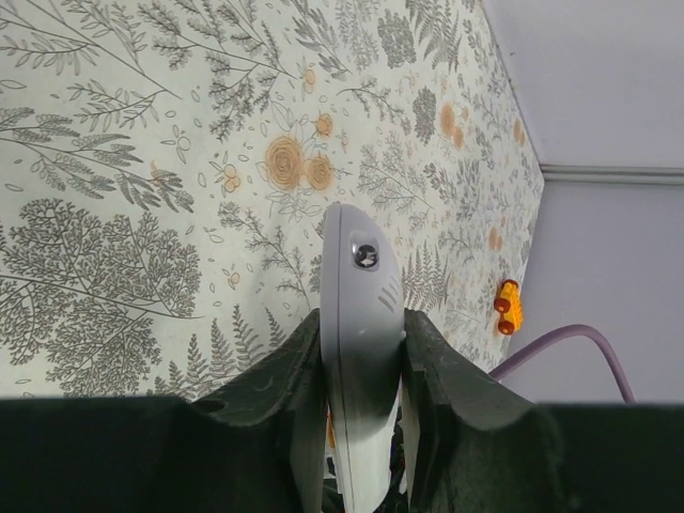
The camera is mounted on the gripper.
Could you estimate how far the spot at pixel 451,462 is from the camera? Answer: 5.9cm.
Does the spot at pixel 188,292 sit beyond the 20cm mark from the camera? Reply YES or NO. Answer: YES.
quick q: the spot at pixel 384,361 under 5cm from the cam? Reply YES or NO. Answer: NO.
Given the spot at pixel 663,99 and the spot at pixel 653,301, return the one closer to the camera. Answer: The spot at pixel 663,99.
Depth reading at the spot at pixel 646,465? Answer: 3.0cm.
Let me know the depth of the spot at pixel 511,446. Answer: 4.1cm.
